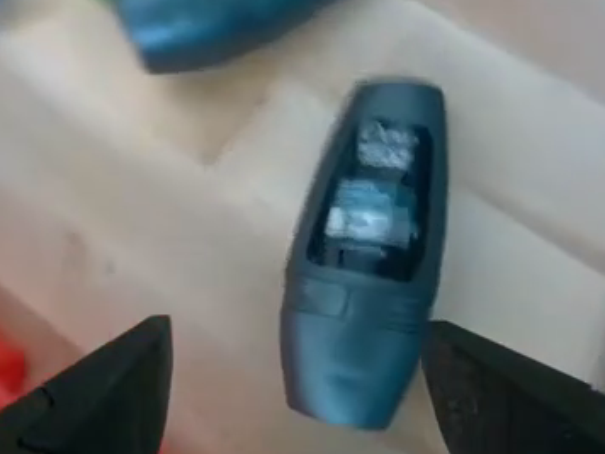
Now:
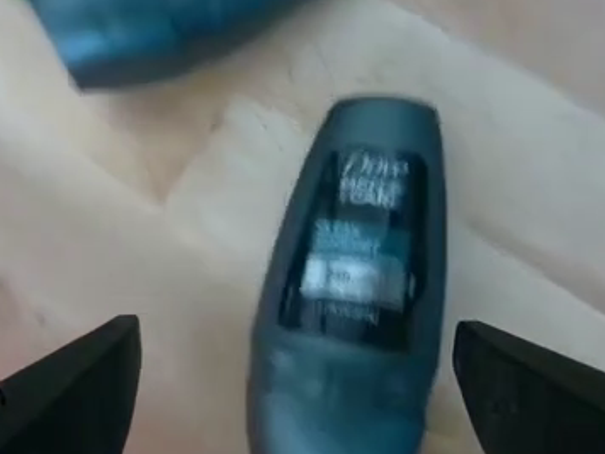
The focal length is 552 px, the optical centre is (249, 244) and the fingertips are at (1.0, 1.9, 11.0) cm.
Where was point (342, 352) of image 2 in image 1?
[357, 280]
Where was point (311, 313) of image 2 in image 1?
[333, 252]
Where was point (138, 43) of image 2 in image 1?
[197, 34]
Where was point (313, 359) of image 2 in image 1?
[334, 286]
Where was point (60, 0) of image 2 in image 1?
out of view
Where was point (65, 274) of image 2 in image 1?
[130, 228]
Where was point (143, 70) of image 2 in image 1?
[200, 56]
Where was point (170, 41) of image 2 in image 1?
[223, 33]
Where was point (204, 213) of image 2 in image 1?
[247, 175]
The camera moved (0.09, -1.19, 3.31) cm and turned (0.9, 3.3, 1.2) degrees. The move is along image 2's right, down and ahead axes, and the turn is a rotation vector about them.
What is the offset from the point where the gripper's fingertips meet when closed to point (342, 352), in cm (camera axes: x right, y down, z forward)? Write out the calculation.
In image 1: (357, 280)
Lens distortion: small
With the camera's turn undone = (357, 280) rotated by (-0.9, -3.3, -1.2) degrees = (325, 286)
Parallax in y = 286 - 352 = -66 px
Pixels from centre = 286 - 244 = 42 px
Depth = (focal length × move down - pixels from centre × move ahead) / parallax = (552 × (-1.19) - 42 × 3.31) / (-66) = (-656.88 - 139.02) / (-66) = -795.9 / (-66) = 12.1 cm
Right of the camera = (x - centre x) × depth / focal length = (342 - 249) × 12.1 / 552 = 2.0 cm
Down from the camera = (y - centre y) × depth / focal length = (352 - 244) × 12.1 / 552 = 2.4 cm
Offset = (right, down, depth) - fingertips = (2.0, 2.4, 12.1) - (1.0, 1.9, 11.0) = (1.0, 0.5, 1.1) cm
Between the fingers? maybe
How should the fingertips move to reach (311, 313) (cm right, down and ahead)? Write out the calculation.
In image 1: (333, 252)
Lens distortion: small
With the camera's turn undone = (333, 252) rotated by (-0.9, -3.3, -1.2) degrees = (301, 259)
Parallax in y = 259 - 313 = -54 px
Pixels from centre = 259 - 244 = 15 px
Depth = (focal length × move down - pixels from centre × move ahead) / parallax = (552 × (-1.19) - 15 × 3.31) / (-54) = (-656.88 - 49.65) / (-54) = -706.53 / (-54) = 13.1 cm
Right of the camera = (x - centre x) × depth / focal length = (311 - 249) × 13.1 / 552 = 1.5 cm
Down from the camera = (y - centre y) × depth / focal length = (313 - 244) × 13.1 / 552 = 1.6 cm
Offset = (right, down, depth) - fingertips = (1.5, 1.6, 13.1) - (1.0, 1.9, 11.0) = (0.5, -0.3, 2.1) cm
Between the fingers? no
